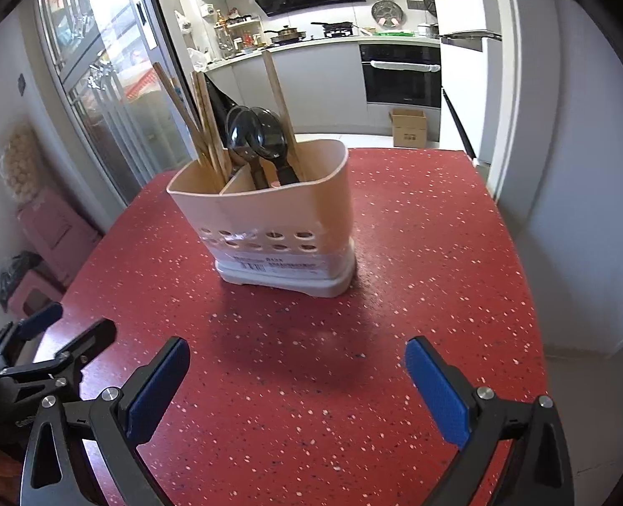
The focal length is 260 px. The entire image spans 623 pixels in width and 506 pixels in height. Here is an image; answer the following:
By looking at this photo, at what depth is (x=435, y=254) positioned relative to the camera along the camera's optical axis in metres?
0.268

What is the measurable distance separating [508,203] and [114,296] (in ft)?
2.122

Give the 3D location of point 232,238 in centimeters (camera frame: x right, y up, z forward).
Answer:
(-7.0, 1.3, 22.2)

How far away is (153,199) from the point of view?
1.635 ft

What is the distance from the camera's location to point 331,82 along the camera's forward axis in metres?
1.555

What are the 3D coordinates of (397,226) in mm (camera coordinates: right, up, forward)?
(106, 33, 306)

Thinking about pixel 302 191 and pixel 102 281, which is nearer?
pixel 302 191

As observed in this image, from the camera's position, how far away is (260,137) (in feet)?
0.645

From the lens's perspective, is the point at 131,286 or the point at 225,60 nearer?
the point at 131,286

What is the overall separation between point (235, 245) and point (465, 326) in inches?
9.14

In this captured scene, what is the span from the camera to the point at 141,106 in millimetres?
577

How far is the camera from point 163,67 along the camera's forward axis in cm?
39.1

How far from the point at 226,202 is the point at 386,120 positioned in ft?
6.025

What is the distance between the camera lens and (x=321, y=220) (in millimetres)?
183

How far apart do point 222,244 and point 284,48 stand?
6.266 feet

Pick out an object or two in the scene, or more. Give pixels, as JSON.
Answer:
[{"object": "grey wall", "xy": [587, 190]}]

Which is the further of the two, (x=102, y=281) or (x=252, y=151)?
(x=102, y=281)

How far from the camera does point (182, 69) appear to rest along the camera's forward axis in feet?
1.373
